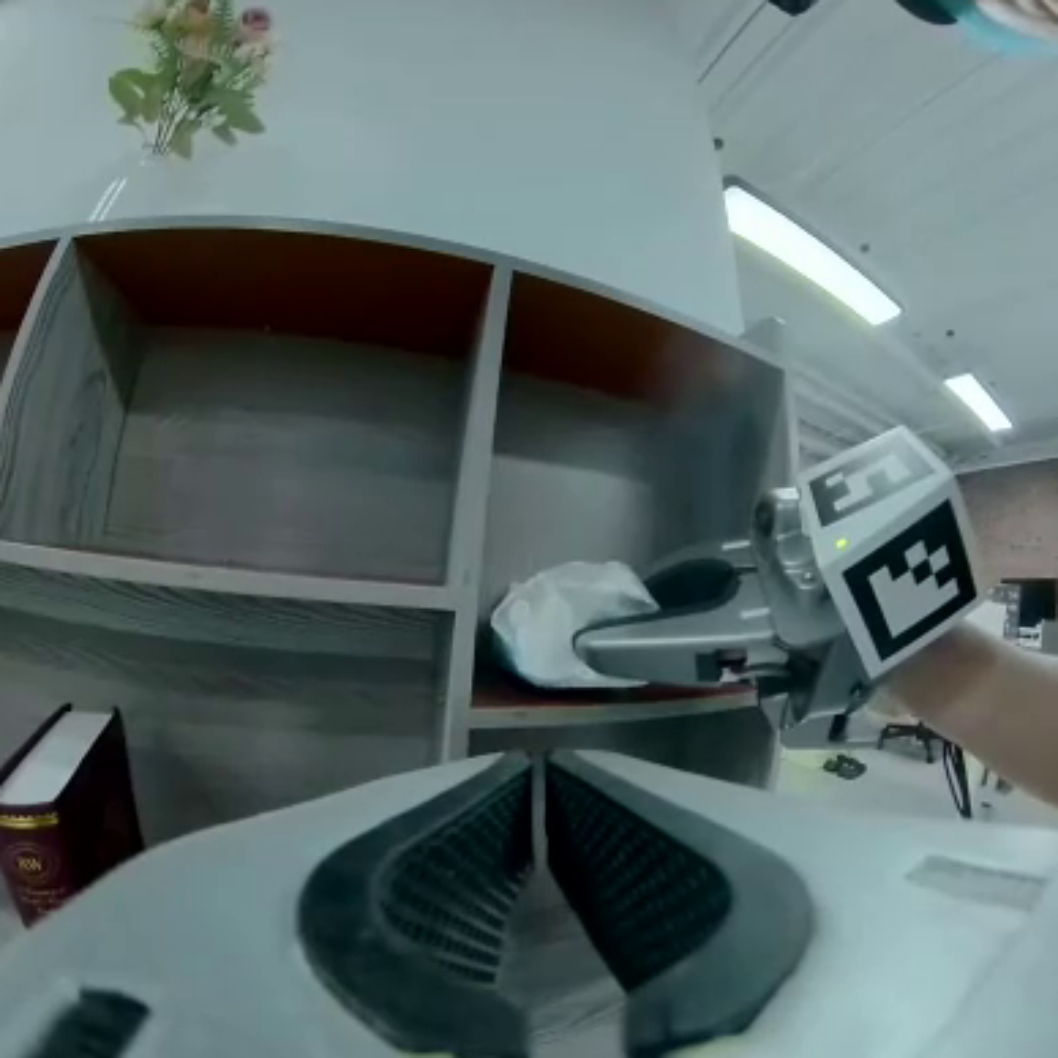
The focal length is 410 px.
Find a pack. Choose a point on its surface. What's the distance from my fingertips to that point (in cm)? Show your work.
Where the fingertips would meet: pixel (552, 746), depth ≈ 11.0 cm
Pack: pixel (568, 623), depth ≈ 22.4 cm
Ahead = object depth - fingertip depth = 22.4 - 11.0 = 11.4 cm
Right of the fingertips ≈ 1.6 cm
Down from the fingertips ≈ -1.7 cm
Straight-line distance = √(ahead² + right² + down²) = √(11.4² + 1.6² + (-1.7)²) = 11.6 cm
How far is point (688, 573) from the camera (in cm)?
22.9
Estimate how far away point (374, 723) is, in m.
0.318
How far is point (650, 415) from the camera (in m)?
0.412
